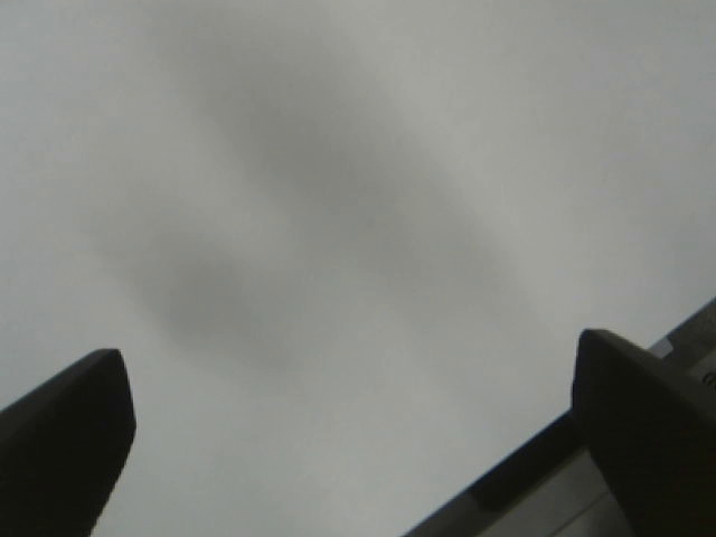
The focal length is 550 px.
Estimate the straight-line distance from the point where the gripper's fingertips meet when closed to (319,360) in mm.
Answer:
144

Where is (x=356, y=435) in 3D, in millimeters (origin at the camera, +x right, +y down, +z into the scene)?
(0, 91, 264)

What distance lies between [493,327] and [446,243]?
49 millimetres

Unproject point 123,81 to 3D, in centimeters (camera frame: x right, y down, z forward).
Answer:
(-10.5, -7.4, 25.1)

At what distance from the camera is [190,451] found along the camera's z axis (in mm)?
252

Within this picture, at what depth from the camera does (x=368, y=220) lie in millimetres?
266

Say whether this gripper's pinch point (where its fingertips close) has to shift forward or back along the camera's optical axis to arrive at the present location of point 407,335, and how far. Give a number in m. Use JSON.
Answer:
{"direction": "forward", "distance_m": 0.148}

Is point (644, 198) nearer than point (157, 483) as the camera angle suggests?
No

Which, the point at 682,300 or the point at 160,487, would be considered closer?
the point at 160,487

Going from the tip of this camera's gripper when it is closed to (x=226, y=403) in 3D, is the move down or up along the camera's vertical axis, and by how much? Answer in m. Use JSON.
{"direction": "down", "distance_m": 0.042}

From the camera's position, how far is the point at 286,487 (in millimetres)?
258

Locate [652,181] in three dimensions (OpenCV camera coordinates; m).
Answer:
(0.156, -0.033, 0.292)

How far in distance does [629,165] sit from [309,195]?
0.551ft

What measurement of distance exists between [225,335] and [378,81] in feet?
0.464

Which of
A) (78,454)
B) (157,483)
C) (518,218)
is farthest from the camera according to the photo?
(518,218)

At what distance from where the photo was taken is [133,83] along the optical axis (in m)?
0.252

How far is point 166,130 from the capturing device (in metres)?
0.254

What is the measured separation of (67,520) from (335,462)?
7.07 inches

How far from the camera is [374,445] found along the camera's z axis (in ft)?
0.871

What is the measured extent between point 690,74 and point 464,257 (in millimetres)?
159

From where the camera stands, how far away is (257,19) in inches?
10.28

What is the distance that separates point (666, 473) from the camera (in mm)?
92

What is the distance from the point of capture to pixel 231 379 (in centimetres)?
25.6

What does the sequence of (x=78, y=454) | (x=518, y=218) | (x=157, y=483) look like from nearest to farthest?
(x=78, y=454)
(x=157, y=483)
(x=518, y=218)

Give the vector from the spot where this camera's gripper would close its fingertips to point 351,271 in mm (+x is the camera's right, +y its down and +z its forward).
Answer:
(-2, -19, 144)

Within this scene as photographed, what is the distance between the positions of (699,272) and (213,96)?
26.5 cm

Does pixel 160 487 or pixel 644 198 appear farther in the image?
pixel 644 198
